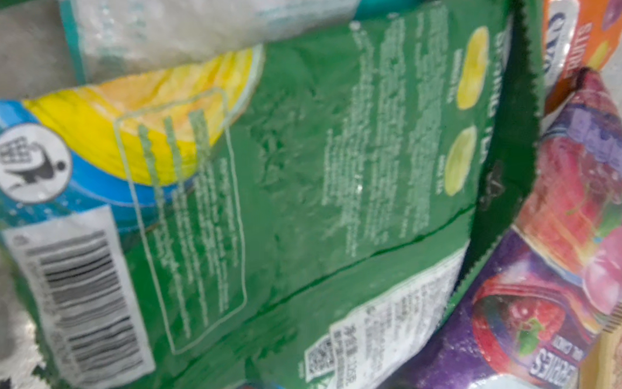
**Depth-wise, which is further back, pixel (x=90, y=143) or pixel (x=524, y=356)?**
pixel (x=524, y=356)

**Along the viewing direction, how far away is pixel (x=246, y=52), in centimetres? Spell it out.**
seven centimetres

**Report the depth value at pixel (x=151, y=163). Give it in centimetres. Spell it out.**
six centimetres

**Next, the distance between pixel (x=151, y=163) and pixel (x=524, y=356). Give it in centimetres. Spell it out.**
eighteen centimetres

**How far is pixel (x=349, y=10) away from pixel (x=90, y=143), in centimetres? Spell it out.**
six centimetres

**Find the distance between pixel (x=25, y=65) and the camera. Give it in centimetres. Spell it out.**
eight centimetres

**Is pixel (x=146, y=333) more than 16 centimetres from where the picture was taken?**
no

**What's the camera depth reading for pixel (x=349, y=10), in centimetres? Spell it out.**
nine centimetres

